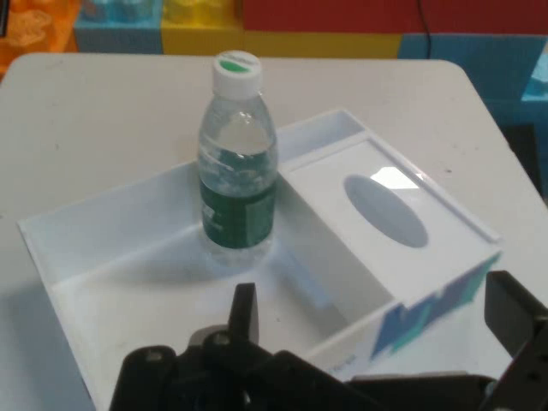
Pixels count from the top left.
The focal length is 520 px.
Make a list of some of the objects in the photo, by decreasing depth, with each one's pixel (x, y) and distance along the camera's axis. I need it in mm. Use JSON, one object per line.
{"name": "colorful plastic building block", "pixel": [499, 67], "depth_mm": 1066}
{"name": "colorful plastic building block", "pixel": [261, 44], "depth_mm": 969}
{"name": "colorful plastic building block", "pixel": [187, 26], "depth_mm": 937}
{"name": "colorful plastic building block", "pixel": [101, 26], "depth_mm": 919}
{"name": "colorful plastic building block", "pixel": [33, 26], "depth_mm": 836}
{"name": "white plastic storage box", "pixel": [367, 252], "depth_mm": 378}
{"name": "clear plastic water bottle", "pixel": [238, 151], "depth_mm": 360}

